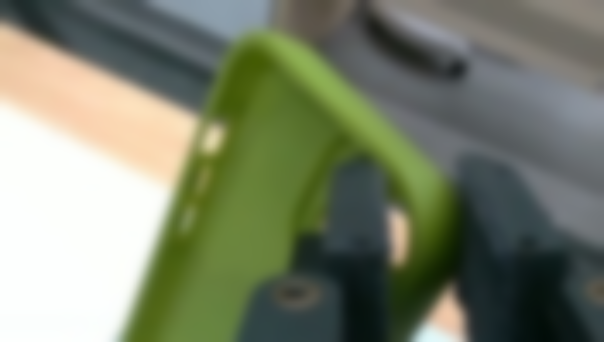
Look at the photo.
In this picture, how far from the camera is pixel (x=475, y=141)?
Approximately 1.58 m
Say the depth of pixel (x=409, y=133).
Approximately 1.56 m
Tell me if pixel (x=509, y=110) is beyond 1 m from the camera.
Yes
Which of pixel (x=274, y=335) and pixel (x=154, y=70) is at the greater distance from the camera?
Pixel (x=154, y=70)
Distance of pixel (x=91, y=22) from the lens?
Approximately 1.74 m
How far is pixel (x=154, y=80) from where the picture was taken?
Approximately 1.58 m
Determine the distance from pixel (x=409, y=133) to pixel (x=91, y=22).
Approximately 0.97 m
